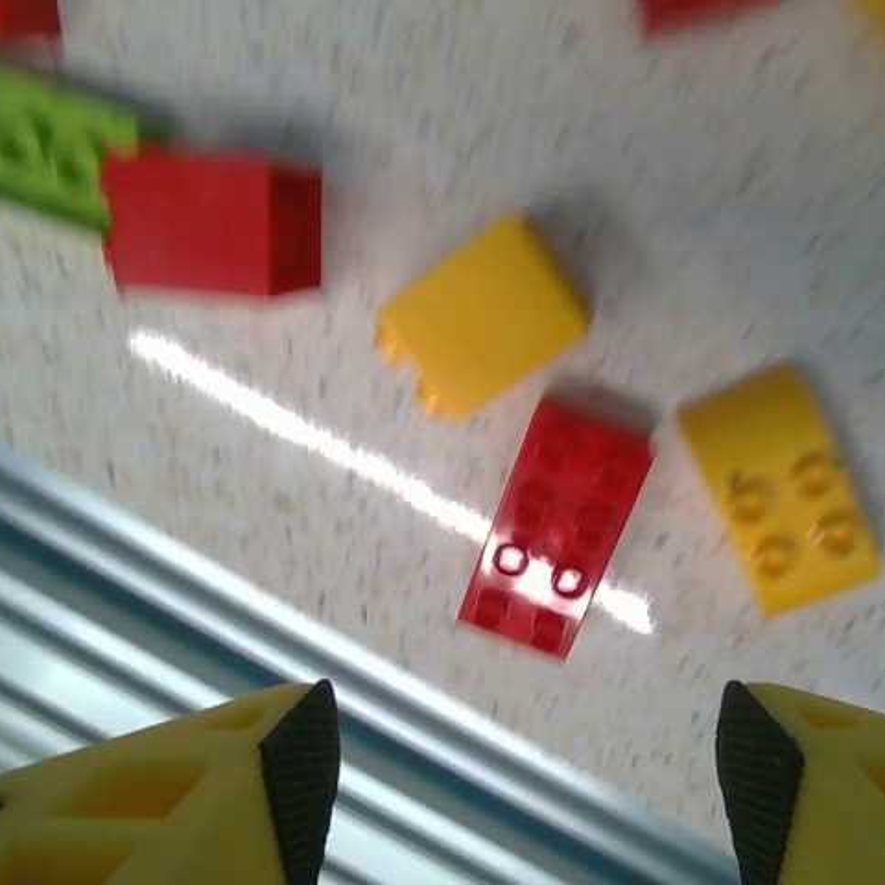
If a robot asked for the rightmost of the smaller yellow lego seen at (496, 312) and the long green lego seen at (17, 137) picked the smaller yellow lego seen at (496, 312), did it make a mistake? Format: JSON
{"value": "no"}
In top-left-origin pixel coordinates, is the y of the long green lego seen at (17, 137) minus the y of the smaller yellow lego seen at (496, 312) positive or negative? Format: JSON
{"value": "negative"}
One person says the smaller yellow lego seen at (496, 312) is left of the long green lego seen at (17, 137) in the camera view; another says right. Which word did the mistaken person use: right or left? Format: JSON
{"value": "left"}
